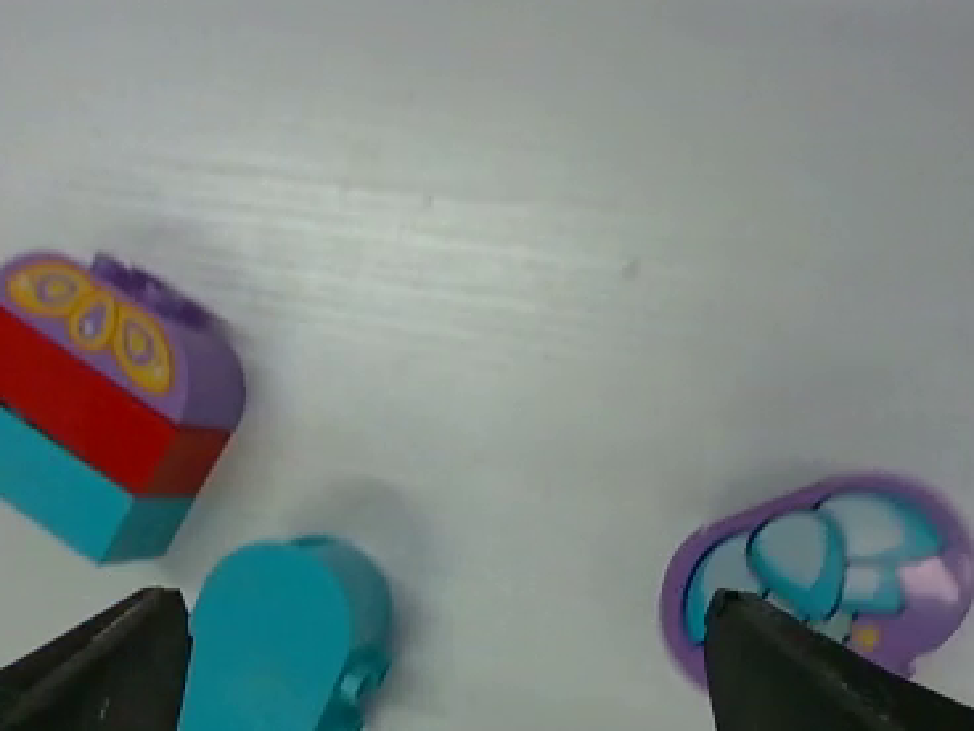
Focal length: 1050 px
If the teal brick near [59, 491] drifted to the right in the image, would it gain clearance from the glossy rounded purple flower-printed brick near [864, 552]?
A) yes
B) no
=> B)
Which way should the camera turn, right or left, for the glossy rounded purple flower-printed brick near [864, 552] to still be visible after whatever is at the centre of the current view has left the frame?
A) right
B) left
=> A)
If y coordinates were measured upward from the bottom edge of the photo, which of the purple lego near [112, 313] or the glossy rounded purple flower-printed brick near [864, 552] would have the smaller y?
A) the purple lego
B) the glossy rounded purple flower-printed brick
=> B)
